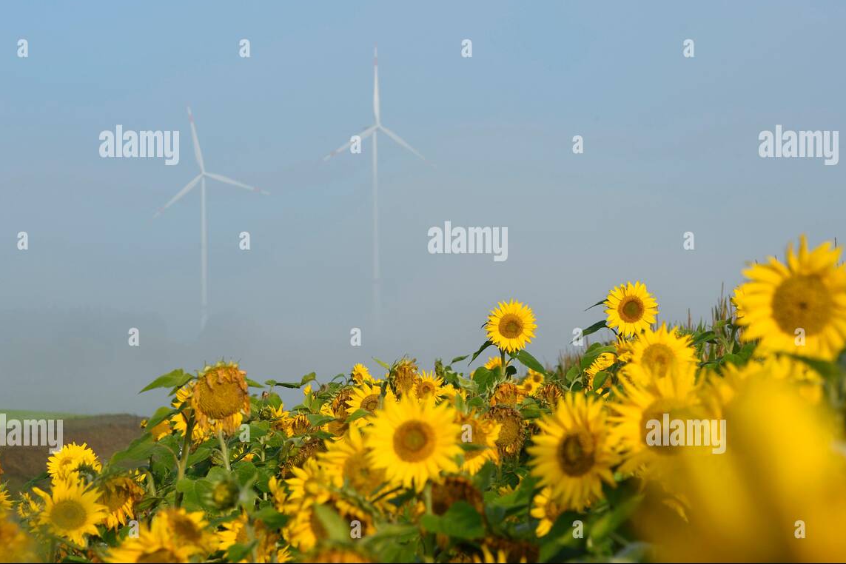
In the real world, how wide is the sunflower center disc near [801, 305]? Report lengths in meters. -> Something like 0.076 meters.
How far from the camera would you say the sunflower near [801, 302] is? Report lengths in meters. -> 1.336 meters.
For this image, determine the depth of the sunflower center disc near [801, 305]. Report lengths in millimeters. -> 1336 millimeters.
